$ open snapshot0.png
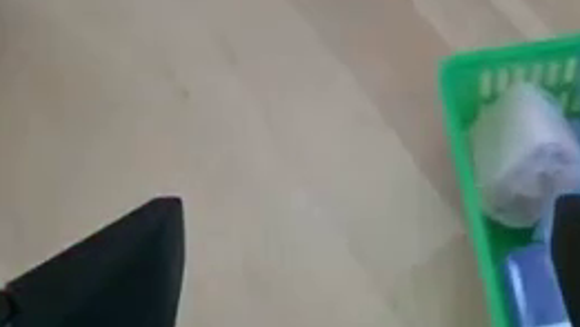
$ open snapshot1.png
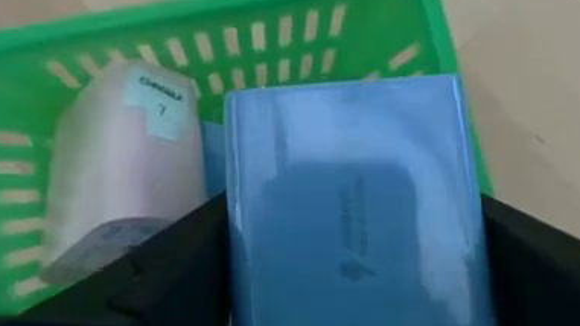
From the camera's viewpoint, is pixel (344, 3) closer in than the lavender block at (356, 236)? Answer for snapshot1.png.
No
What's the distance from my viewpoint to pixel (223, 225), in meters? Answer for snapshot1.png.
~0.090 metres
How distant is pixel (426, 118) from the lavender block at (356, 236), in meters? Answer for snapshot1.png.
~0.024 metres
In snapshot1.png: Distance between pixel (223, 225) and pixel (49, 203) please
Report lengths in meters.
~0.054 metres
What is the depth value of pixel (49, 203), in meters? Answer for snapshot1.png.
~0.119 metres
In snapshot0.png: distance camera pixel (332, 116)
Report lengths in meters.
~0.349 metres
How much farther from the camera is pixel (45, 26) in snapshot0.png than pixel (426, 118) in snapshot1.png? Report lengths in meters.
0.306 metres
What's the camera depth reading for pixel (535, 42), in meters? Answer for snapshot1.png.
~0.175 metres
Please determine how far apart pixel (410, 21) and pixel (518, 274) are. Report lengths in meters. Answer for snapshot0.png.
~0.159 metres
